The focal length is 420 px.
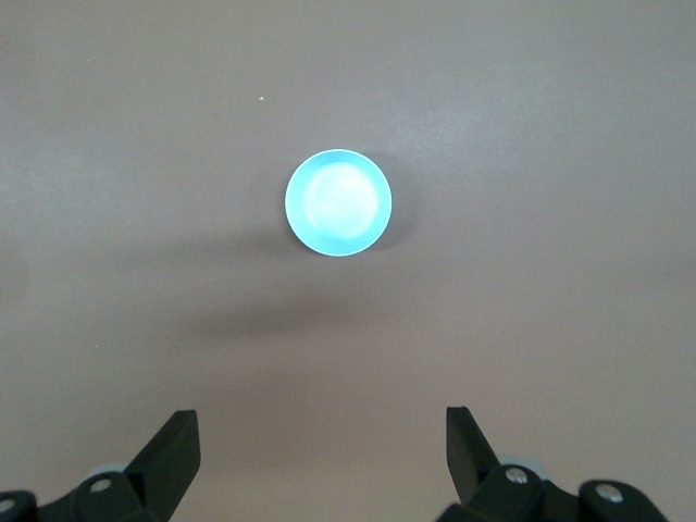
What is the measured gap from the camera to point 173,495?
0.13 meters

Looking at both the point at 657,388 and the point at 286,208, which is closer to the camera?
the point at 286,208

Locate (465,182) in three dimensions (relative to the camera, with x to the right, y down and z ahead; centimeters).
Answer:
(13.9, -9.7, 50.6)

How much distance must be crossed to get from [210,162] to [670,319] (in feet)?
1.99

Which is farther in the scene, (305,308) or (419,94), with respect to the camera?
(305,308)

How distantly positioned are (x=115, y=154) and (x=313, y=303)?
1.008 ft

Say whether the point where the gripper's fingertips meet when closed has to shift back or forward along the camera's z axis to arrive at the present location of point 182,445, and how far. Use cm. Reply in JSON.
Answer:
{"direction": "back", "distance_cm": 2.9}

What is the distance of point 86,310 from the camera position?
21.91 inches

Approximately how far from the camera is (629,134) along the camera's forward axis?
486 millimetres

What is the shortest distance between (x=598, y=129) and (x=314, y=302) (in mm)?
398

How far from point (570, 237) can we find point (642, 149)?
127 millimetres

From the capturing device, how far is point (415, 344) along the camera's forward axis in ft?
1.79

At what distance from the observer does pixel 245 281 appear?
540mm

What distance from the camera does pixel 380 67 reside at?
1.591 ft

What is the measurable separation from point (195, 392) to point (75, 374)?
0.17 m

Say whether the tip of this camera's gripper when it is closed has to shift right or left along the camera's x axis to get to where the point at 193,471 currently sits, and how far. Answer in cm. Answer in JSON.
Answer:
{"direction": "left", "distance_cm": 4.3}

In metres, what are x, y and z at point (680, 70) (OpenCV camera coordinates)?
(0.371, -0.217, 0.470)

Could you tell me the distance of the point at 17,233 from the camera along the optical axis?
1.771ft

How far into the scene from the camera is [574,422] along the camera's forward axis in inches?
21.96

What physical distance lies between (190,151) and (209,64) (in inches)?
4.08

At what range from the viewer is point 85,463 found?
0.60 metres

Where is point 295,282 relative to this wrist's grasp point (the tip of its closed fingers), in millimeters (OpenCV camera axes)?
(-60, -35, 375)

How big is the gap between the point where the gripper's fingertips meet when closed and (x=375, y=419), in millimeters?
436

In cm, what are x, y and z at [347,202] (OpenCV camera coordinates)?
(-0.4, -7.3, 51.3)

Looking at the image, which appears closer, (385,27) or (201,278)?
(385,27)
